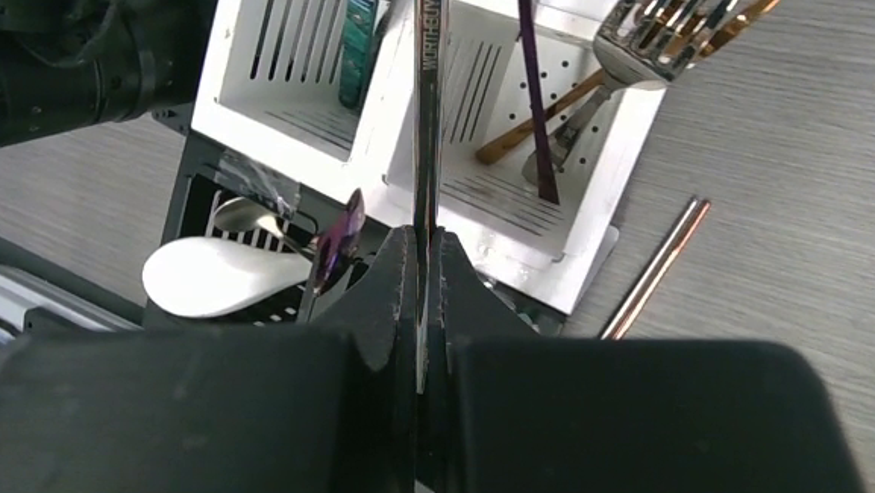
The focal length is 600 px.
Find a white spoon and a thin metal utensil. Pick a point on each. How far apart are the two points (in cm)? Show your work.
White spoon: at (197, 275), depth ≈ 28.1 cm
Thin metal utensil: at (675, 240), depth ≈ 31.2 cm
Difference in the image plane ≈ 24.0 cm
Depth difference = 31.2 - 28.1 = 3.1 cm
Total distance = √(difference in the image plane² + depth difference²) = √(24.0² + 3.1²) = 24.2 cm
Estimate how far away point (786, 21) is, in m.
0.28
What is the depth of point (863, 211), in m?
0.28
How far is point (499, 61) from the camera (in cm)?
30.3
